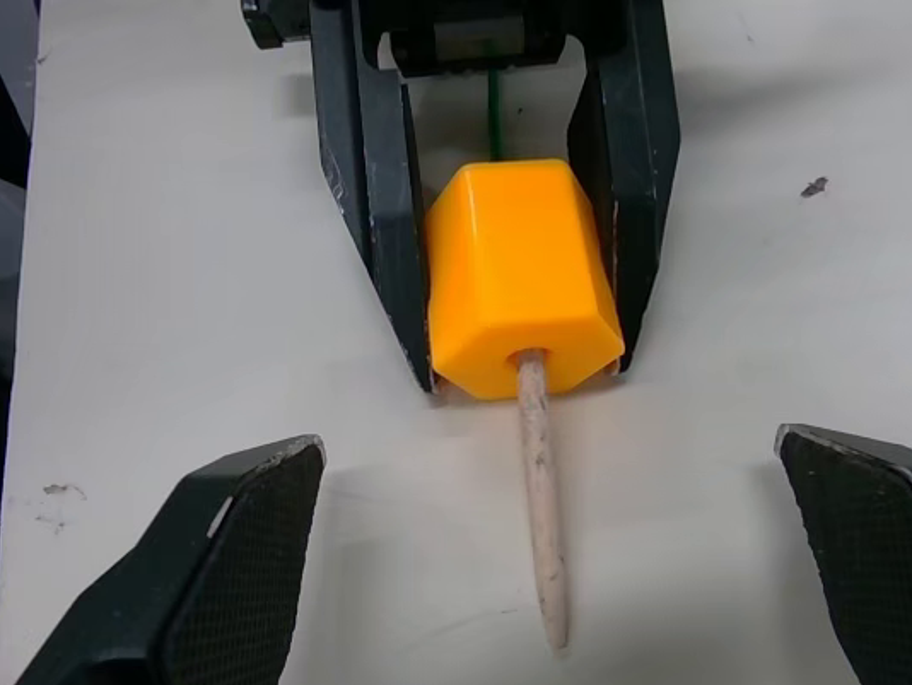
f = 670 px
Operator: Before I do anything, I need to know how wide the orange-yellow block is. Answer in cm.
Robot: Around 2.7 cm.
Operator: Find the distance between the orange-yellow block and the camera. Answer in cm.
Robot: Around 9.8 cm.
